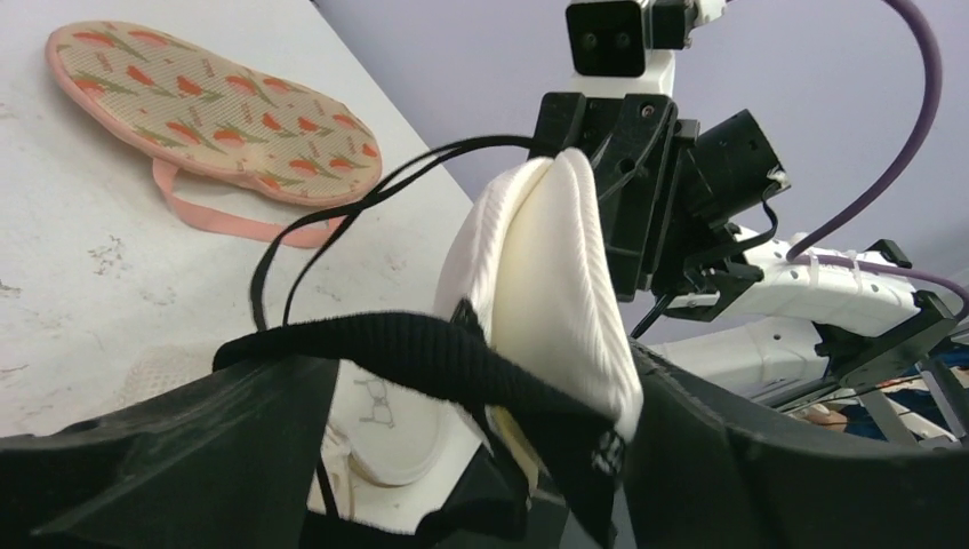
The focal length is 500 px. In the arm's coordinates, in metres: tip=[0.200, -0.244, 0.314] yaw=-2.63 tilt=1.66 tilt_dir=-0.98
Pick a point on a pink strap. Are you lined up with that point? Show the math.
Pink strap: at (210, 220)
Going straight down, the gripper lands at: (464, 336)
Offset right in the image ≈ -0.077 m
Offset up in the image ≈ 0.265 m
Image right, in the arm's axes = (cos(yaw), sin(yaw)) = (cos(-2.63), sin(-2.63)) = (-0.872, -0.490)
Image up, in the arm's axes = (-sin(yaw), cos(yaw)) = (0.490, -0.872)
Move = offset right * image right + offset up * image up = -0.077 * (-0.872, -0.490) + 0.265 * (0.490, -0.872) = (0.197, -0.193) m
Target = tip + move = (0.200, -0.244) + (0.197, -0.193) = (0.397, -0.437) m
Distance to move = sqrt(0.197^2 + (-0.193)^2) = 0.276 m
Lined up (within 0.02 m)? 0.276 >= 0.02, so no
